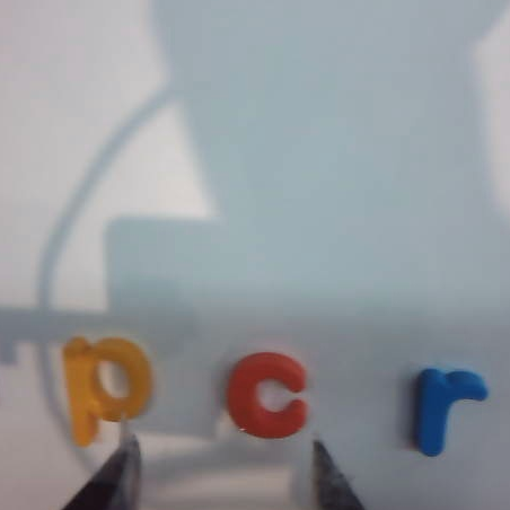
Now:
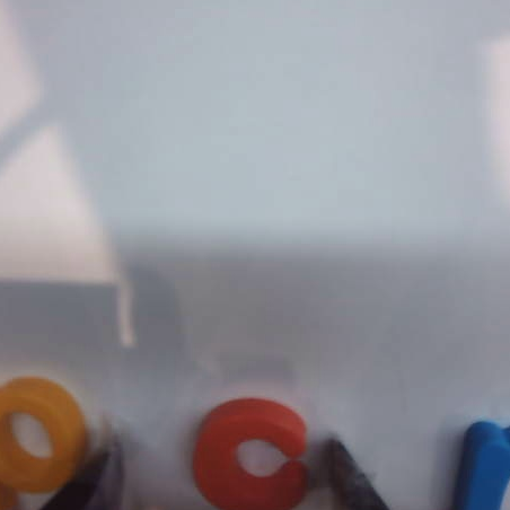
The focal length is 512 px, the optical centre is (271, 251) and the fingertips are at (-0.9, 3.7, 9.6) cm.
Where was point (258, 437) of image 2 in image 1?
[272, 377]
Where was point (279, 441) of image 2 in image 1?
[286, 381]
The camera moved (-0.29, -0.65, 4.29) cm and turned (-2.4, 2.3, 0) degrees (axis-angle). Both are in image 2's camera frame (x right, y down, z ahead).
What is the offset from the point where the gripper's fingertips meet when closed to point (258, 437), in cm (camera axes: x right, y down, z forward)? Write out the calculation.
Match in image 1: (272, 377)
Lens distortion: small
Without the rotation = (272, 377) rotated by (2.4, -2.3, 0) degrees = (252, 355)
Parallax in y = 355 - 437 = -82 px
Pixels from centre = 355 - 251 = 104 px
Depth = (focal length × move down - pixels from centre × move ahead) / parallax = (512 × (-0.65) - 104 × 4.29) / (-82) = (-332.8 - 446.16) / (-82) = -778.96 / (-82) = 9.5 cm
Right of the camera = (x - centre x) × depth / focal length = (258 - 271) × 9.5 / 512 = -0.2 cm
Down from the camera = (y - centre y) × depth / focal length = (437 - 251) × 9.5 / 512 = 3.5 cm
From the fingertips = (right, down, depth) - fingertips = (-0.2, 3.5, 9.5) - (-0.9, 3.7, 9.6) = (0.7, -0.2, -0.1) cm
Between the fingers? yes
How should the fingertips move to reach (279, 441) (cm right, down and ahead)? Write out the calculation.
Match in image 1: (286, 381)
Lens distortion: small
Without the rotation = (286, 381) rotated by (2.4, -2.3, 0) degrees = (265, 358)
Parallax in y = 358 - 441 = -83 px
Pixels from centre = 358 - 251 = 107 px
Depth = (focal length × move down - pixels from centre × move ahead) / parallax = (512 × (-0.65) - 107 × 4.29) / (-83) = (-332.8 - 459.03) / (-83) = -791.83 / (-83) = 9.5 cm
Right of the camera = (x - centre x) × depth / focal length = (279 - 271) × 9.5 / 512 = 0.1 cm
Down from the camera = (y - centre y) × depth / focal length = (441 - 251) × 9.5 / 512 = 3.5 cm
From the fingertips = (right, down, depth) - fingertips = (0.1, 3.5, 9.5) - (-0.9, 3.7, 9.6) = (1.0, -0.2, -0.1) cm
Between the fingers? yes
